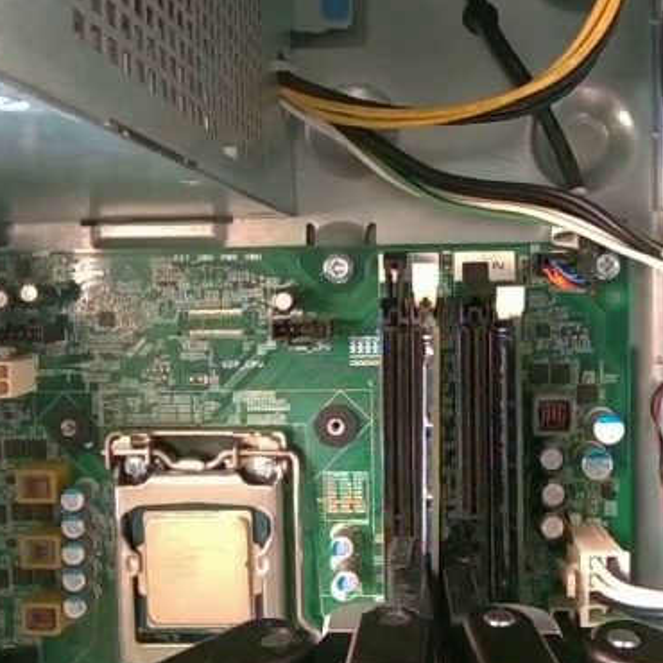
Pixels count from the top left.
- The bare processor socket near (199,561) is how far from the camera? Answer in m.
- approximately 0.192m
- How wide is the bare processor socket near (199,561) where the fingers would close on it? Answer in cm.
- approximately 3.1cm
